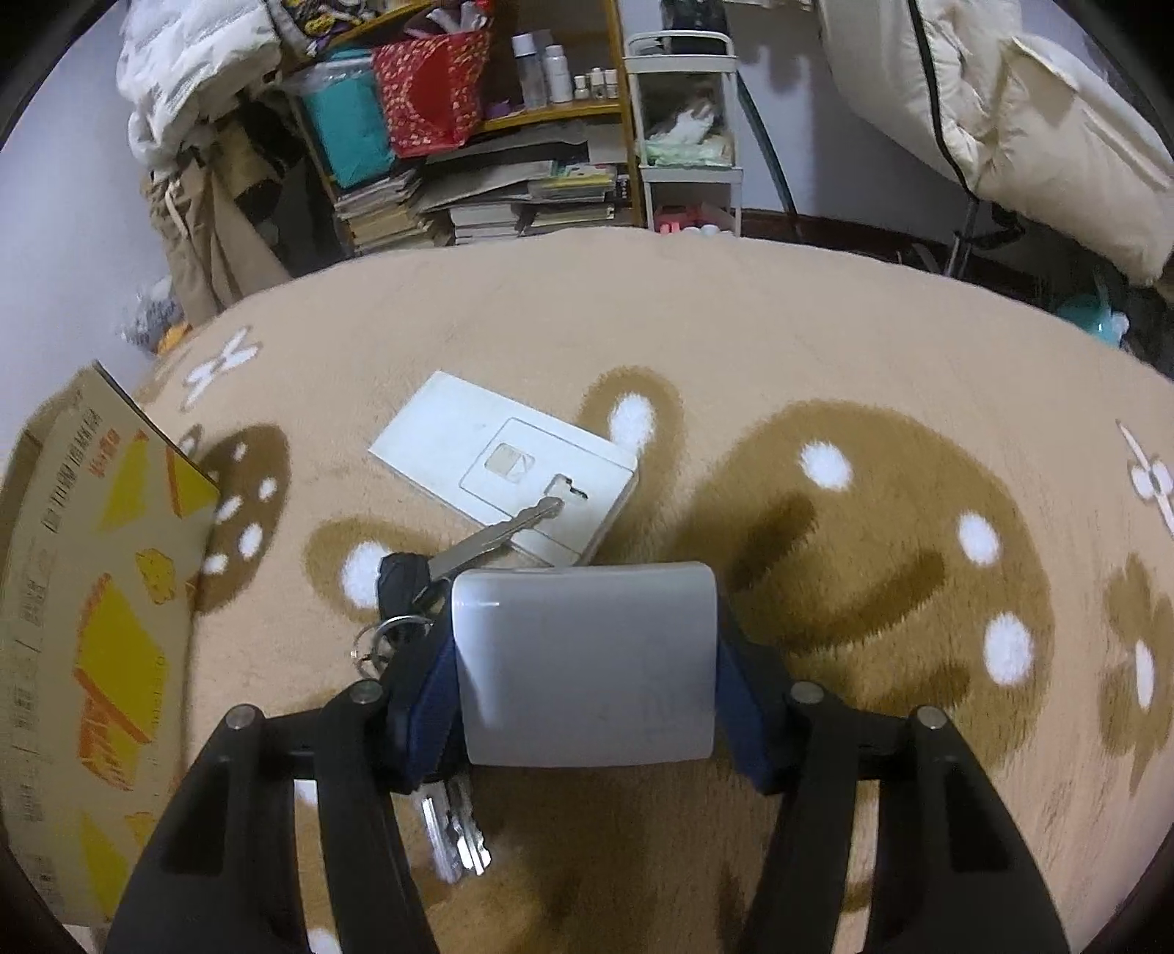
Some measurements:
Jaw opening for the flat white panel at 469,434? In inches, please. Leave out the unit.
=> 1.9
For this photo, is the keys at 456,829 or the tan plush rug at 843,352 closer to the camera?
=> keys
